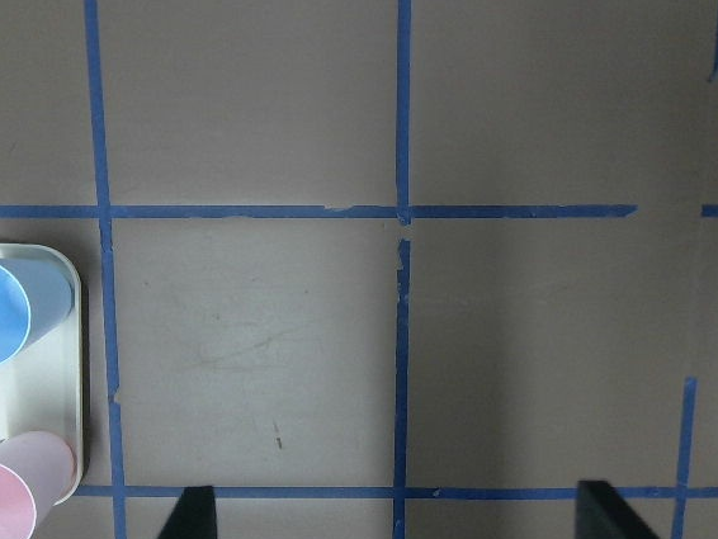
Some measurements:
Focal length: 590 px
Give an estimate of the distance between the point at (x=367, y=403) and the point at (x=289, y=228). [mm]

160

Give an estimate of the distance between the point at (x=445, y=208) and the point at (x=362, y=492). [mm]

251

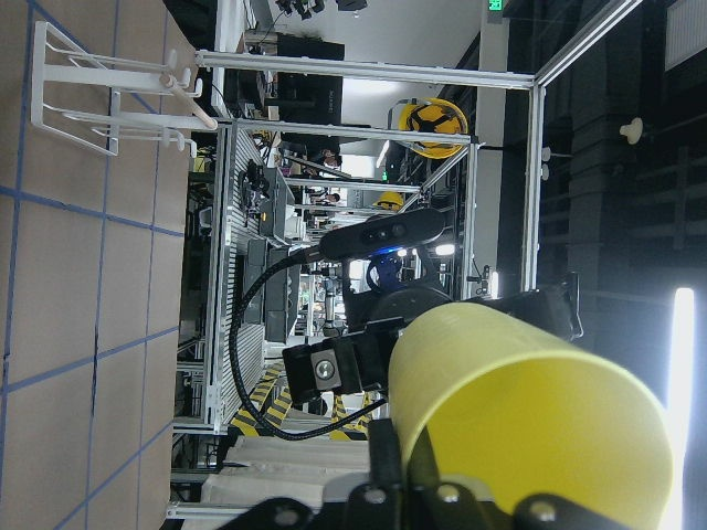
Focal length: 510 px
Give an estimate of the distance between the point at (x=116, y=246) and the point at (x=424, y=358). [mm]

894

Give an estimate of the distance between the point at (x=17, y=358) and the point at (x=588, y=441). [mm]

697

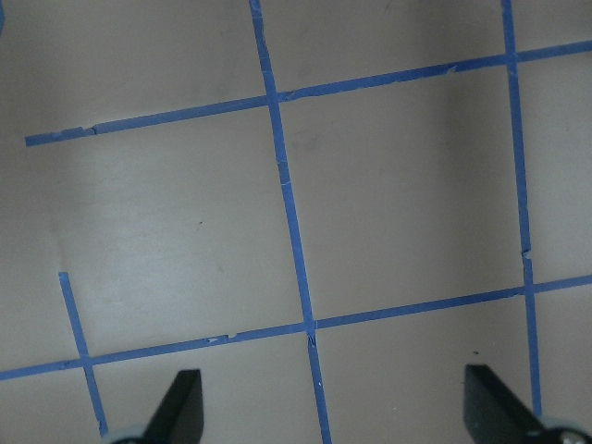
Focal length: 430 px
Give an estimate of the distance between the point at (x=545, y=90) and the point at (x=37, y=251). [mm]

541

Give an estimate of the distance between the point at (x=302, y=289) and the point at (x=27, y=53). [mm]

358

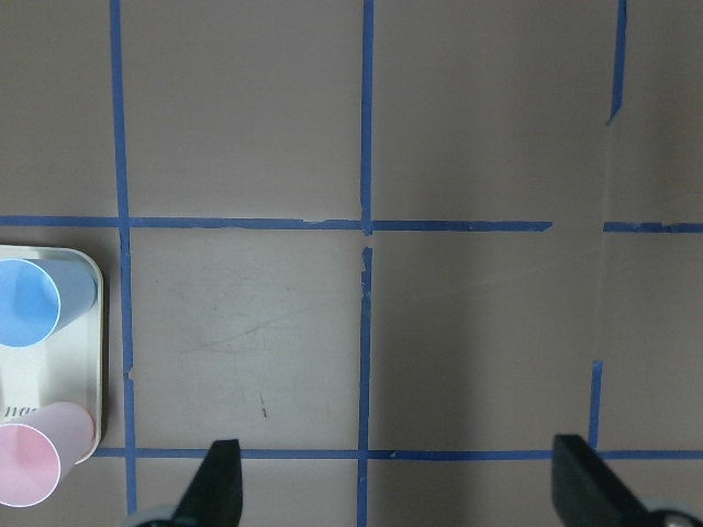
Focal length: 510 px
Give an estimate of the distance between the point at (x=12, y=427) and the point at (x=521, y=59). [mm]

588

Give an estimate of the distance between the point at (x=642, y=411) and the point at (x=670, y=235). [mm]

185

